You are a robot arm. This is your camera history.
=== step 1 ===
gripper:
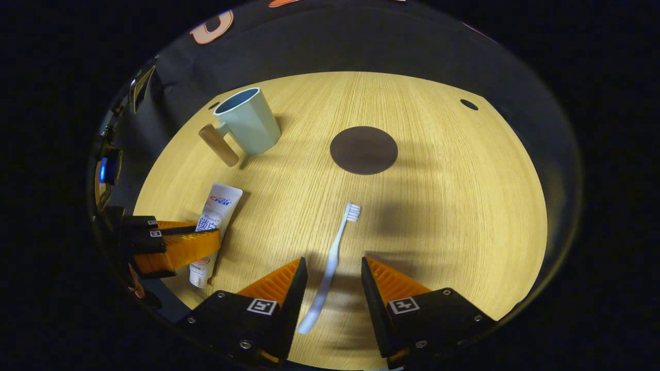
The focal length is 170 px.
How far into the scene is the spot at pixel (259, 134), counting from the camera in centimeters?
From the lens, the spot at pixel (259, 134) is about 19.9 centimeters away.
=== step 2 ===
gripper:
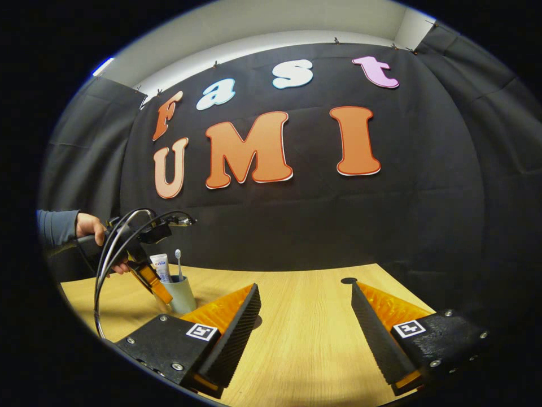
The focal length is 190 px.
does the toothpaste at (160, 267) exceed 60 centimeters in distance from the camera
No
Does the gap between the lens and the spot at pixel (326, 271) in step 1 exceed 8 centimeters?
Yes
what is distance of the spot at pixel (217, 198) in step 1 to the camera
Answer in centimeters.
Relative to the camera, the spot at pixel (217, 198) in step 1 sits at a depth of 16.5 centimeters.
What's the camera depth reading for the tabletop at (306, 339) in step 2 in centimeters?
The depth of the tabletop at (306, 339) in step 2 is 22.8 centimeters.
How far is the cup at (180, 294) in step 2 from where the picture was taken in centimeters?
The distance from the camera to the cup at (180, 294) in step 2 is 33.1 centimeters.
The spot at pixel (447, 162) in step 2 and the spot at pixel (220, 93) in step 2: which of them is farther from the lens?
Seen from the camera, of the spot at pixel (447, 162) in step 2 and the spot at pixel (220, 93) in step 2 the further one is the spot at pixel (220, 93) in step 2.
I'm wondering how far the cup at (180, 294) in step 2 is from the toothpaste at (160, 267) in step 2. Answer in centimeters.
The cup at (180, 294) in step 2 lies at a distance from the toothpaste at (160, 267) in step 2 of about 8.3 centimeters.
